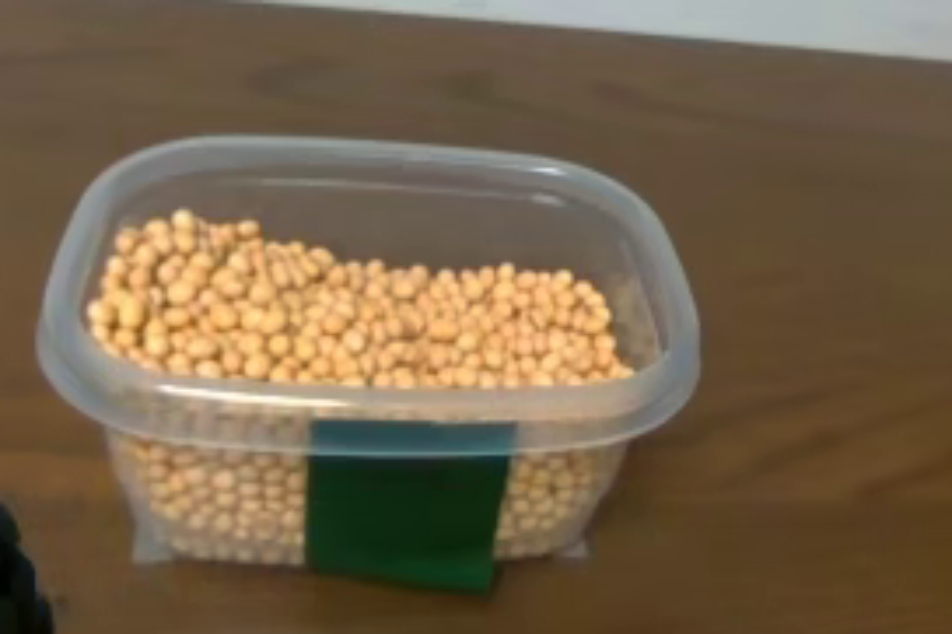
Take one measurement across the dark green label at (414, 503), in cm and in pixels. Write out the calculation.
True size ≈ 4.5 cm
Edges: (311, 498), (499, 508)
Size in the image = √((499 - 311)² + (508 - 498)²) = 188 px
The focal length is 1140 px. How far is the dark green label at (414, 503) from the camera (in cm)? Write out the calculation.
Distance = focal length × true size / size in the image = 1140 × 4.5 / 188 = 27.3 cm
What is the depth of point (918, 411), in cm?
38.9
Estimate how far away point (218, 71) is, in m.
0.523
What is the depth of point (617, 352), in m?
0.318
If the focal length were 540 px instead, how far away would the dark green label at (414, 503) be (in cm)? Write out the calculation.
Distance = focal length × true size / size in the image = 540 × 4.5 / 188 = 12.9 cm
